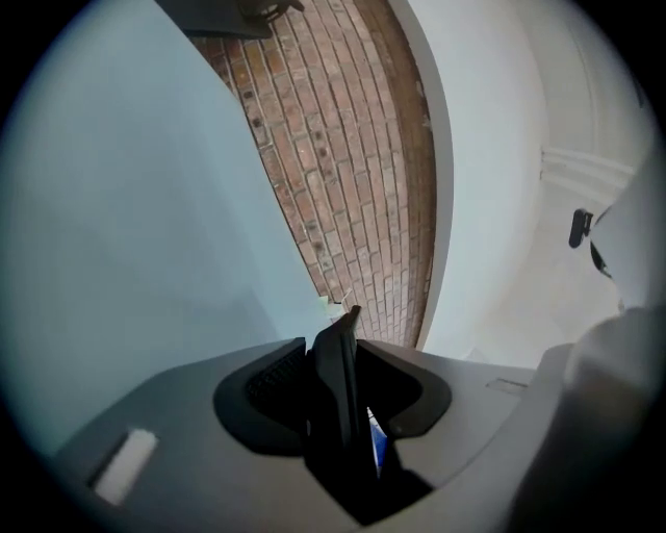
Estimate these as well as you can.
(1) How much distance separates the camera from pixel (306, 123)? Give it in centimetres.
Solution: 41.8
(2) Please tell me the depth of pixel (425, 283) as seen from the camera. Give it in centimetres.
Solution: 98.2
(3) Give the depth of pixel (433, 148) relative to the camera. Give it in centimetres.
Solution: 53.9
(4) So how far away from us is pixel (314, 295) in this picture? Give it in centimetres.
Solution: 70.1
